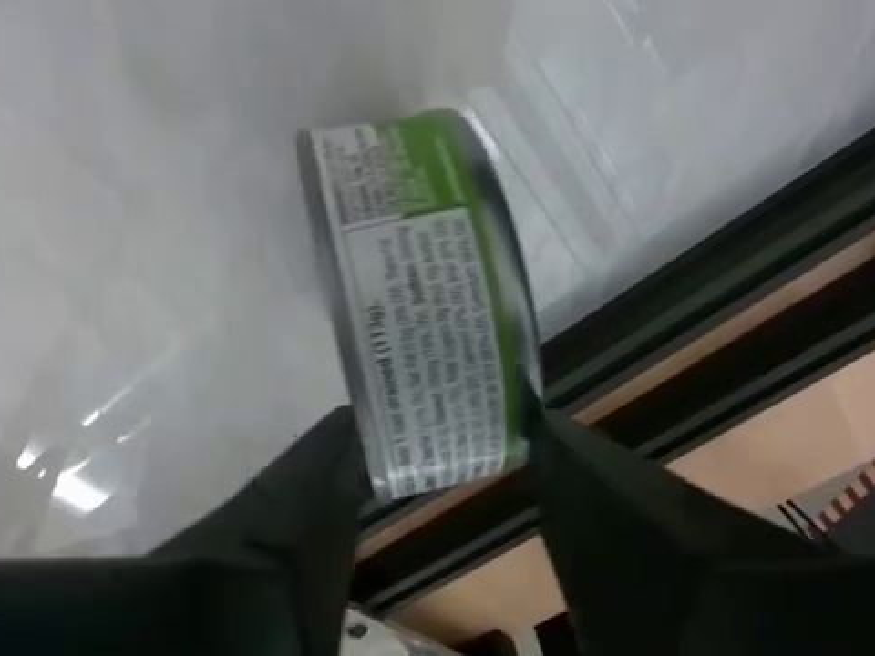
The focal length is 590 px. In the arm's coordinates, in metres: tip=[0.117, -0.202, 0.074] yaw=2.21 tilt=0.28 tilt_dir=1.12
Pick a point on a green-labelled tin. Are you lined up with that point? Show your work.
Green-labelled tin: at (427, 312)
Spot straight below the gripper: (444, 431)
Error right in the picture ≈ -0.004 m
Error up in the picture ≈ 0.024 m
Picture right, in the arm's axes = (cos(yaw), sin(yaw)) = (cos(2.21), sin(2.21)) = (-0.597, 0.803)
Picture up, in the arm's axes = (-sin(yaw), cos(yaw)) = (-0.803, -0.597)
Move = error right * picture right + error up * picture up = -0.004 * (-0.597, 0.803) + 0.024 * (-0.803, -0.597) = (-0.017, -0.018) m
New position = tip + move = (0.117, -0.202) + (-0.017, -0.018) = (0.100, -0.220) m
Length of the move = sqrt((-0.017)^2 + (-0.018)^2) = 0.025 m
Lined up (within 0.02 m)? 0.025 >= 0.02, so no
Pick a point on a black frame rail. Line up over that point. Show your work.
Black frame rail: at (713, 312)
Spot straight below the gripper: (444, 431)
Error right in the picture ≈ 0.105 m
Error up in the picture ≈ -0.025 m (measured parallel to the ground, though from here the point appears above the landing spot)
Picture right, in the arm's axes = (cos(yaw), sin(yaw)) = (cos(2.21), sin(2.21)) = (-0.597, 0.803)
Picture up, in the arm's axes = (-sin(yaw), cos(yaw)) = (-0.803, -0.597)
Move = error right * picture right + error up * picture up = 0.105 * (-0.597, 0.803) + (-0.025) * (-0.803, -0.597) = (-0.043, 0.099) m
New position = tip + move = (0.117, -0.202) + (-0.043, 0.099) = (0.074, -0.103) m
Length of the move = sqrt((-0.043)^2 + 0.099^2) = 0.108 m
Lined up before the move (within 0.02 m)? 0.108 >= 0.02, so no
